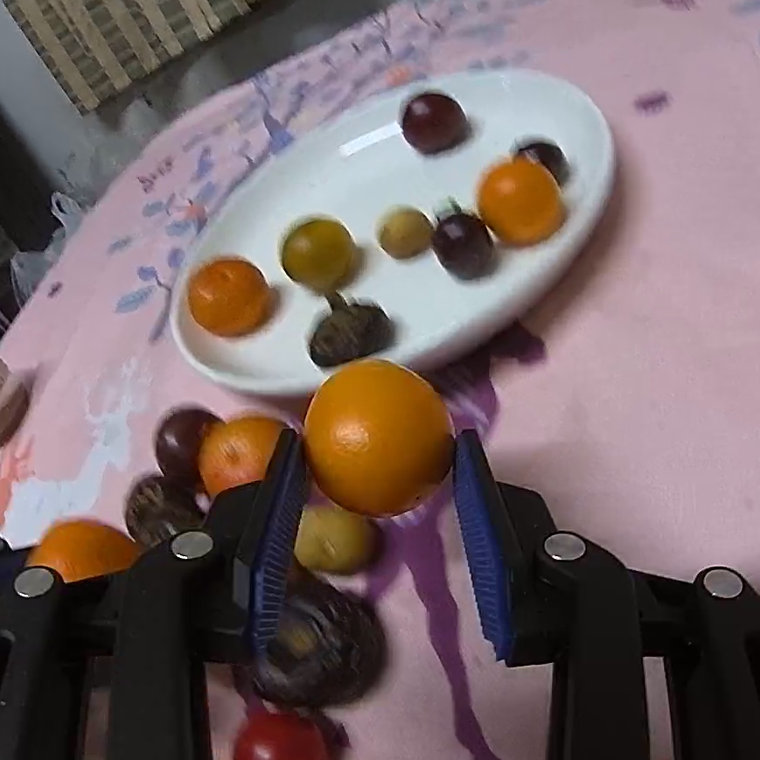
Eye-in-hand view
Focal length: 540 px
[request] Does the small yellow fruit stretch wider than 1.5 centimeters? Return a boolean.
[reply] True
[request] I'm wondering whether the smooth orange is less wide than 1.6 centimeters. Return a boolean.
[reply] False
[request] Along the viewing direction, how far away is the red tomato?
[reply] 11.2 centimeters
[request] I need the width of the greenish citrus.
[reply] 4.1 centimeters
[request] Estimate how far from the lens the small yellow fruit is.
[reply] 26.1 centimeters
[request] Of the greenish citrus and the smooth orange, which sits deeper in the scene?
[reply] The greenish citrus
